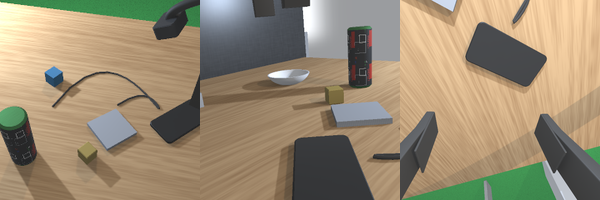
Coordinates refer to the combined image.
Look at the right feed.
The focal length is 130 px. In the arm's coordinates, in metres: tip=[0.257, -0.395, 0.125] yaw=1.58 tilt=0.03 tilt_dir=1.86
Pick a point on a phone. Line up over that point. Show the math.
Phone: at (504, 55)
Going straight down, the gripper lands at: (480, 67)
Offset right in the picture ≈ 0.044 m
Offset up in the picture ≈ 0.027 m
Picture right, in the arm's axes = (cos(yaw), sin(yaw)) = (cos(1.58), sin(1.58)) = (-0.009, 1.000)
Picture up, in the arm's axes = (-sin(yaw), cos(yaw)) = (-1.000, -0.009)
Move = offset right × picture right + offset up × picture up = 0.044 × (-0.009, 1.000) + 0.027 × (-1.000, -0.009) = (-0.027, 0.044) m
New position = tip + move = (0.257, -0.395) + (-0.027, 0.044) = (0.230, -0.351) m
Distance to move = √((-0.027)² + 0.044²) = 0.052 m
Lined up to begin with (within 0.02 m)? 0.052 ≥ 0.02, so no
